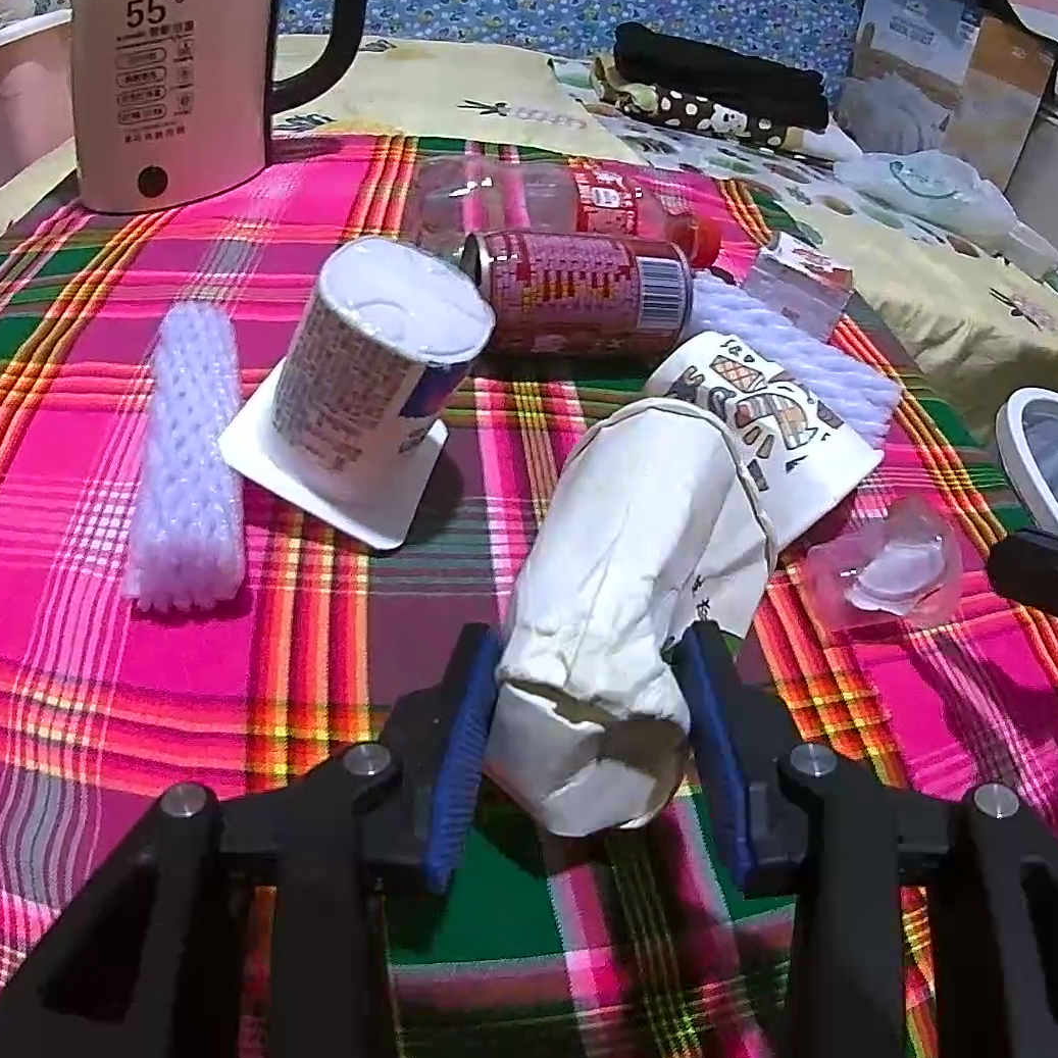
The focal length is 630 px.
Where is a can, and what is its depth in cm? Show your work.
Position in the image: (558, 292)
Endpoints: (573, 355), (577, 233)
Span in pixels = √((577 - 573)² + (355 - 233)²) = 122 px
Real span ≈ 4.6 cm
Depth = focal length · real span / span in pixels = 630 · 4.6 / 122 = 23.8 cm
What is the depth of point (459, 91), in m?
0.89
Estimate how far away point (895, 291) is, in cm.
64.9
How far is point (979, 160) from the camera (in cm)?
107.0
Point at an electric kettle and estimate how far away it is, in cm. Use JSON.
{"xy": [173, 90], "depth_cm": 24.4}
